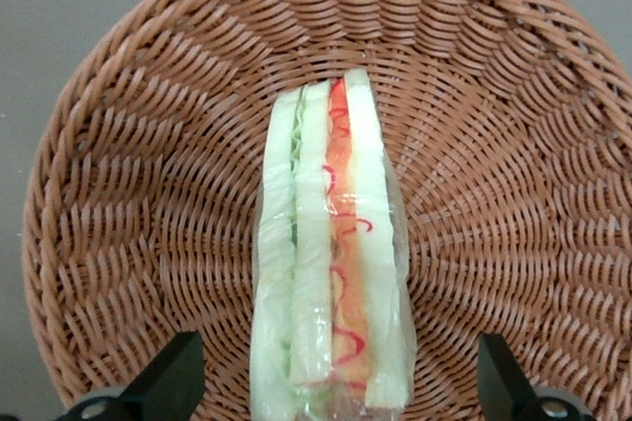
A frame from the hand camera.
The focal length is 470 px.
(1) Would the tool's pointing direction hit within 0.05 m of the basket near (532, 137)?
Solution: No
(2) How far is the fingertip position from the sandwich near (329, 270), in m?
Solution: Distance is 0.029 m.
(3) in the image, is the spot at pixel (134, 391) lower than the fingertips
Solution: Yes.
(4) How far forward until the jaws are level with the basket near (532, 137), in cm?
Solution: 9.1 cm from the fingertips.
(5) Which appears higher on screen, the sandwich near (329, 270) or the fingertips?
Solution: In the 2D image, the sandwich near (329, 270) appears higher than the fingertips.
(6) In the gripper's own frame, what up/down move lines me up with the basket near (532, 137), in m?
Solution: Shift 0.066 m up.
